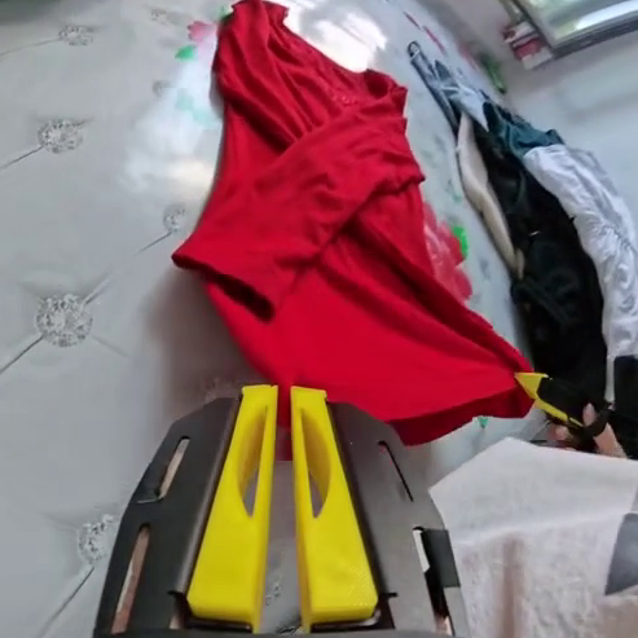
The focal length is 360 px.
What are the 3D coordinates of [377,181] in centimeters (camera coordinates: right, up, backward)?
(7.4, 17.6, -45.2)

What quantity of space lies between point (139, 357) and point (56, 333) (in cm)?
6.2

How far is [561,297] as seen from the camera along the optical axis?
0.757 m

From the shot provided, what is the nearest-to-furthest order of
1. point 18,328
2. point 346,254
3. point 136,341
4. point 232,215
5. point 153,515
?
point 153,515 → point 18,328 → point 136,341 → point 232,215 → point 346,254

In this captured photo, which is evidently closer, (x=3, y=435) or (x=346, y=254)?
(x=3, y=435)

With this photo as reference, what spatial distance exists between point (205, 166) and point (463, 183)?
0.671 meters

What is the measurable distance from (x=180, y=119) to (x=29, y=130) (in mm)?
145

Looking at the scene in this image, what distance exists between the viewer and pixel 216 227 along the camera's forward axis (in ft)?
0.975

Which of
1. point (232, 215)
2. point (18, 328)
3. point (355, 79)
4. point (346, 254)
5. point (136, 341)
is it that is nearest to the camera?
point (18, 328)

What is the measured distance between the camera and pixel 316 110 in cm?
45.8

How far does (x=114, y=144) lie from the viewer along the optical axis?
0.268m

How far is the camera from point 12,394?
17.3 cm

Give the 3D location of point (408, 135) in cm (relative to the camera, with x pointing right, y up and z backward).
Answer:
(17.7, 36.6, -67.5)

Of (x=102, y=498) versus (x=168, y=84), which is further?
(x=168, y=84)

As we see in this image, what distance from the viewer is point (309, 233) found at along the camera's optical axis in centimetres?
35.5

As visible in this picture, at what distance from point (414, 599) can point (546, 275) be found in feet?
3.030

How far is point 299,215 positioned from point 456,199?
511mm

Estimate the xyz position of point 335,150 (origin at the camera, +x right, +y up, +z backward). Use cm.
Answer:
(2.3, 20.7, -43.0)

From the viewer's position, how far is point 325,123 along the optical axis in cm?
44.9

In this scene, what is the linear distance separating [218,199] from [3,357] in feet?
0.713

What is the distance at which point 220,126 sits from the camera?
354 mm

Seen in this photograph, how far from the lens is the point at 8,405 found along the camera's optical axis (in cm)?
16.9
